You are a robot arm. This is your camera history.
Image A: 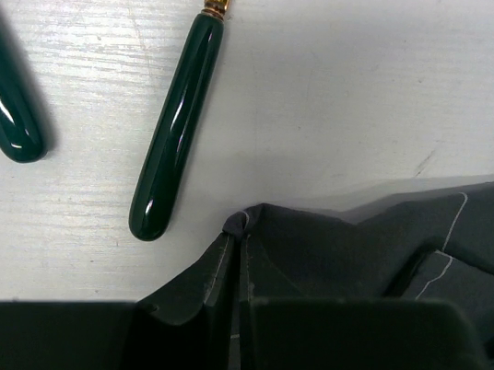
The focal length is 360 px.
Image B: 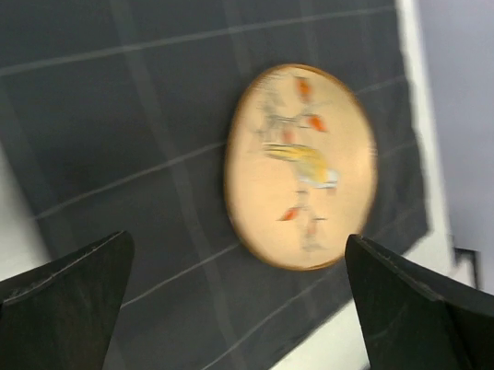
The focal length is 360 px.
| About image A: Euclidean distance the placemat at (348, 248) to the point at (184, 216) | 7 centimeters |
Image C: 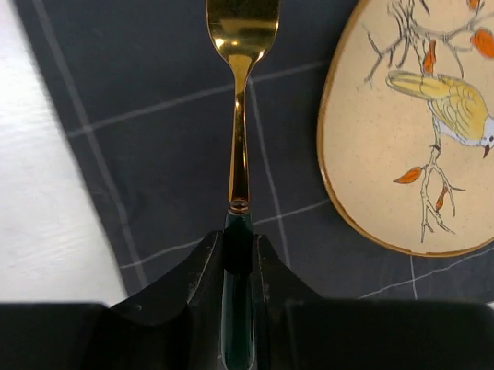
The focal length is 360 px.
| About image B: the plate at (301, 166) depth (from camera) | 36 centimeters |
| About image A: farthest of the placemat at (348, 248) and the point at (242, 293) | The placemat at (348, 248) |
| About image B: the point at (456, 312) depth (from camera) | 7 centimeters |
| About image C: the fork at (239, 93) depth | 13 centimeters |
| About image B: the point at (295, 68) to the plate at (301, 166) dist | 9 centimeters |
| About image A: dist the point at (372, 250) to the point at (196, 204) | 8 centimeters |
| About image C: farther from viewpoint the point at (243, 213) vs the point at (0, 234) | The point at (0, 234) |
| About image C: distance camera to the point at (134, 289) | 23 centimeters |
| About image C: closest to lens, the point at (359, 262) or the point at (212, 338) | The point at (212, 338) |
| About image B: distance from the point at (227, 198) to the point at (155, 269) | 9 centimeters |
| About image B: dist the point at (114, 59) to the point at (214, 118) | 9 centimeters |
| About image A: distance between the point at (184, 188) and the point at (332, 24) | 8 centimeters |
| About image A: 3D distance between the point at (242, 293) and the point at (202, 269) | 2 centimeters |
